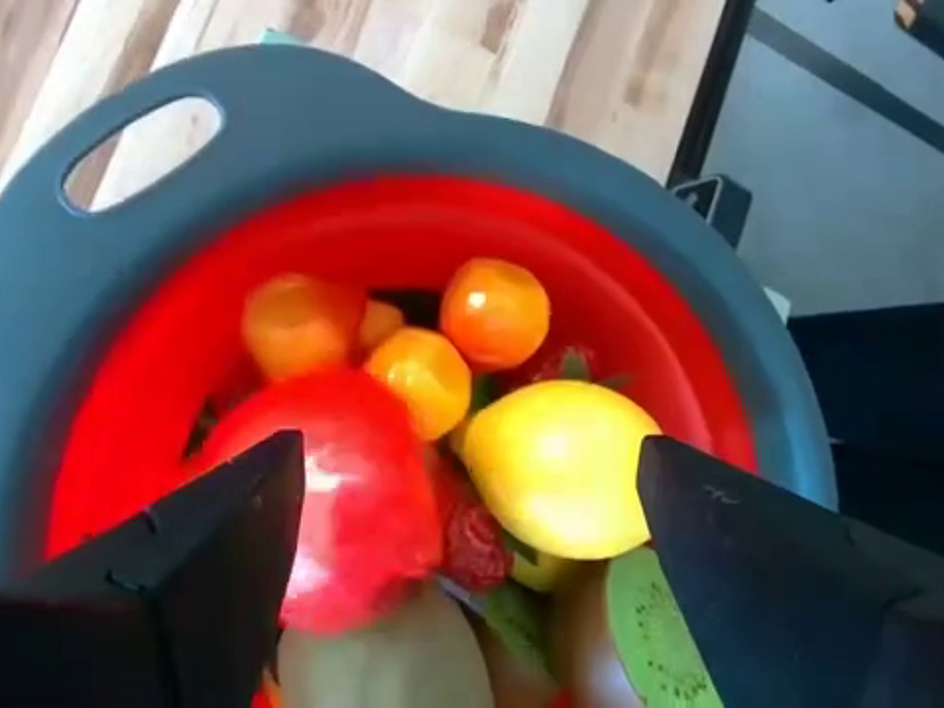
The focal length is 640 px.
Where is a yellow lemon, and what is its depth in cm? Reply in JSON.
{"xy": [549, 443], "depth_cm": 15.4}
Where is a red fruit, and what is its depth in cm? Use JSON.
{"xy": [370, 533], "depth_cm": 13.9}
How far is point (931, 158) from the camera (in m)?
1.607
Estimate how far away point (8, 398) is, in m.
0.119
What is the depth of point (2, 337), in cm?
11.9
